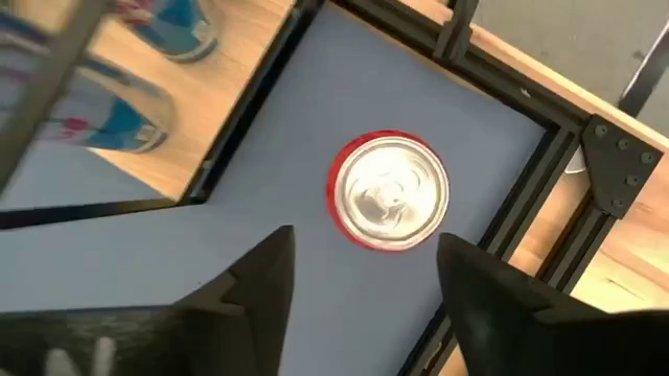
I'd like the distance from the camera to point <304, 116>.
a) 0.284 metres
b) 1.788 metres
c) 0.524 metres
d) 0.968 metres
a) 0.284 metres
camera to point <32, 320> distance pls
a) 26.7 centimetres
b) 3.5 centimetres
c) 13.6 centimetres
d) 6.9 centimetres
b) 3.5 centimetres
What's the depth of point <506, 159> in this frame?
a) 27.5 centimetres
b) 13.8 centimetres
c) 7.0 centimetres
a) 27.5 centimetres
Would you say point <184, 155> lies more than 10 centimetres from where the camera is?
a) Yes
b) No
a) Yes
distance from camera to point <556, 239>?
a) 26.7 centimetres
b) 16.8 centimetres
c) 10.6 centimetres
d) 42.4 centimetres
a) 26.7 centimetres
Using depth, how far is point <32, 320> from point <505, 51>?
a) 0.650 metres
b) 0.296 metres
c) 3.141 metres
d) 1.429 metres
b) 0.296 metres
